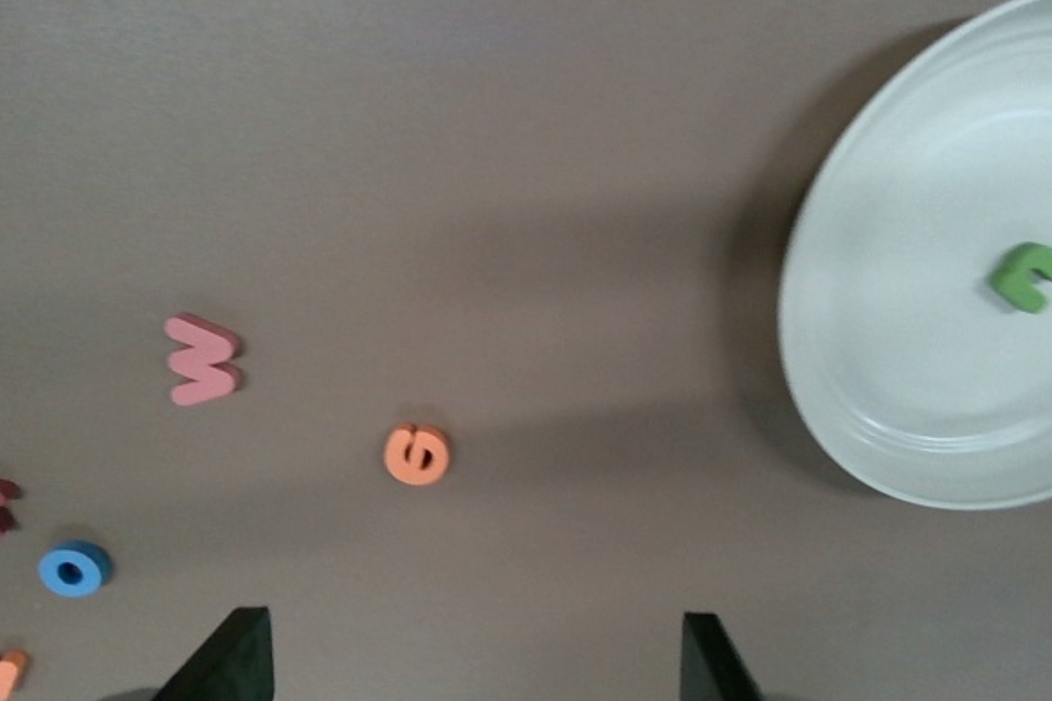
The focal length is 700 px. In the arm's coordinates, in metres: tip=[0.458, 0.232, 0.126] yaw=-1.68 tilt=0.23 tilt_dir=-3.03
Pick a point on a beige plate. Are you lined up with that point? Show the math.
Beige plate: pixel (885, 373)
Where the gripper would land: (481, 410)
Error right in the image ≈ 0.169 m
Error up in the image ≈ 0.012 m
Image right, in the arm's axes = (cos(yaw), sin(yaw)) = (cos(-1.68), sin(-1.68)) = (-0.109, -0.994)
Image up, in the arm's axes = (-sin(yaw), cos(yaw)) = (0.994, -0.109)
Move = error right · image right + error up · image up = 0.169 · (-0.109, -0.994) + 0.012 · (0.994, -0.109) = (-0.006, -0.169) m
Target = tip + move = (0.458, 0.232) + (-0.006, -0.169) = (0.452, 0.063) m
Distance to move = √((-0.006)² + (-0.169)²) = 0.169 m
Lined up (within 0.02 m)? 0.169 ≥ 0.02, so no
